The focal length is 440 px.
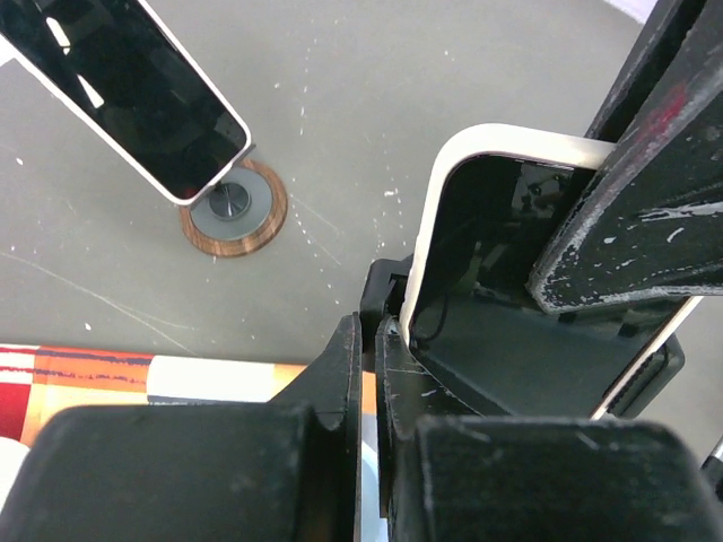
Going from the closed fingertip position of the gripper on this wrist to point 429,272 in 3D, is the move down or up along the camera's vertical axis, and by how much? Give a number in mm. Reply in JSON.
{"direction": "up", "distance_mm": 19}

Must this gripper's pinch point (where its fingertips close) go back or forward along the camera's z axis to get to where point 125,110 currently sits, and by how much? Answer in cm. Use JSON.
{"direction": "forward", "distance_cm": 11.9}

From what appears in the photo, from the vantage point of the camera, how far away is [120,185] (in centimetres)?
39.9

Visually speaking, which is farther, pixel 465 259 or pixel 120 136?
pixel 120 136

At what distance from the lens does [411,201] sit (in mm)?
387

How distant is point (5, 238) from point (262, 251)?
23.0 centimetres

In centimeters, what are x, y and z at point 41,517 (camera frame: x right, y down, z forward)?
(-2.2, 1.7, 3.0)

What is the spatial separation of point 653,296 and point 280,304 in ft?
0.946

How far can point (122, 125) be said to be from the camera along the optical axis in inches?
10.58

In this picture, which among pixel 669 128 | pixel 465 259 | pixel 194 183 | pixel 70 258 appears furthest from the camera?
pixel 70 258

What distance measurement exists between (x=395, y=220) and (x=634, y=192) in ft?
0.971

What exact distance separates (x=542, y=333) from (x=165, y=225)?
1.133 feet

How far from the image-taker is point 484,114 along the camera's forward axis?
1.369ft

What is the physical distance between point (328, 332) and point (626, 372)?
0.243 meters

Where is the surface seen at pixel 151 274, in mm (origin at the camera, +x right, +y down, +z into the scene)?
(-181, 3, 368)

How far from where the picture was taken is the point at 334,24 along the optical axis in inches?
18.13

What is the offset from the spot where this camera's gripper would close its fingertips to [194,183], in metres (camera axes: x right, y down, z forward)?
(-0.121, -0.080, 0.156)

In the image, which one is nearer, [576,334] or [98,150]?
[576,334]

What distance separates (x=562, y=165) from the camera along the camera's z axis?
96 millimetres

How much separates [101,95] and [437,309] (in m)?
0.245

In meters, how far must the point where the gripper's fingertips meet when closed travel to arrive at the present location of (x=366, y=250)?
0.226

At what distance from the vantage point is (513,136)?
9.6 centimetres

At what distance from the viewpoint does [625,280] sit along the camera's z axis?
4.20 inches

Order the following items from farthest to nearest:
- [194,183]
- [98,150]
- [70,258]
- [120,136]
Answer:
1. [98,150]
2. [70,258]
3. [194,183]
4. [120,136]

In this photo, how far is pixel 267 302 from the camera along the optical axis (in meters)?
0.359

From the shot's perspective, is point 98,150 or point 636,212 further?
point 98,150

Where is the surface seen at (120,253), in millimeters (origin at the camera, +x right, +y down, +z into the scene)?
(-212, -16, 376)
